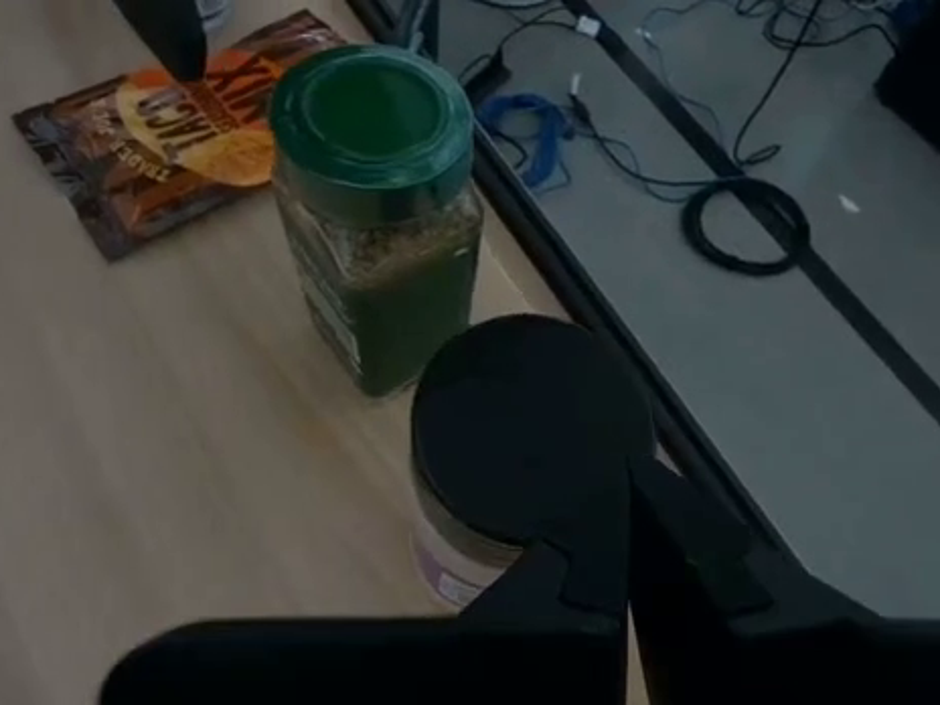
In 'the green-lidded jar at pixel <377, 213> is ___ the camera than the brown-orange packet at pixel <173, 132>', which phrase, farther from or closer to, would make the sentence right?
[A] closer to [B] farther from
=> A
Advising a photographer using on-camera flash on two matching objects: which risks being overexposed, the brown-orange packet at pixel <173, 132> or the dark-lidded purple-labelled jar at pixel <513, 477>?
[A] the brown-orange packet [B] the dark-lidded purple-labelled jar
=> B
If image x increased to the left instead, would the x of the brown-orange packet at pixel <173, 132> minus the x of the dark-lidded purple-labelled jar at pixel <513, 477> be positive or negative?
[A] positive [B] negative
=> A
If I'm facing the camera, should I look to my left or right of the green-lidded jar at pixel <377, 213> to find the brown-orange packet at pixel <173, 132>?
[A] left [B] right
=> B
